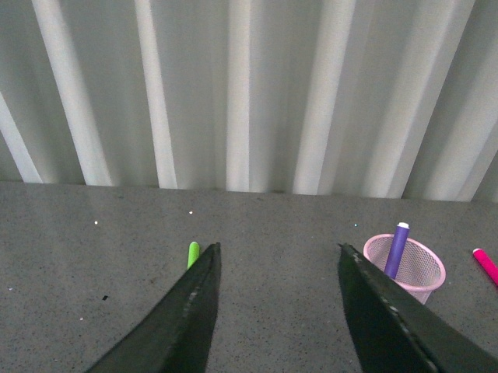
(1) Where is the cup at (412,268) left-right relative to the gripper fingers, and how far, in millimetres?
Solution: right: 204 mm
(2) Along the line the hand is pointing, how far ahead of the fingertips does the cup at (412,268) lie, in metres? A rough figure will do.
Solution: 0.22 m
